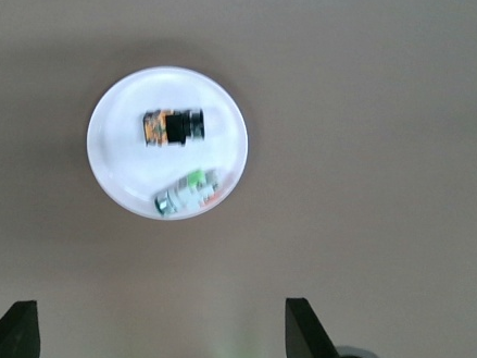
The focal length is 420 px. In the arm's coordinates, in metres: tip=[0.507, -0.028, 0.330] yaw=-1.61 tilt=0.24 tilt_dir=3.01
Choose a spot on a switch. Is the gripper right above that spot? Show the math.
Switch: at (173, 126)
Where the gripper would land: (182, 102)
Offset right in the image ≈ -0.010 m
Offset up in the image ≈ -0.023 m
Image right, in the arm's axes = (cos(yaw), sin(yaw)) = (cos(-1.61), sin(-1.61)) = (-0.039, -0.999)
Image up, in the arm's axes = (-sin(yaw), cos(yaw)) = (0.999, -0.039)
Move = offset right × image right + offset up × image up = -0.010 × (-0.039, -0.999) + (-0.023) × (0.999, -0.039) = (-0.023, 0.011) m
Target = tip + move = (0.507, -0.028) + (-0.023, 0.011) = (0.484, -0.017) m
Distance to move = √((-0.023)² + 0.011²) = 0.025 m
Lined up (within 0.02 m)? 0.025 ≥ 0.02, so no
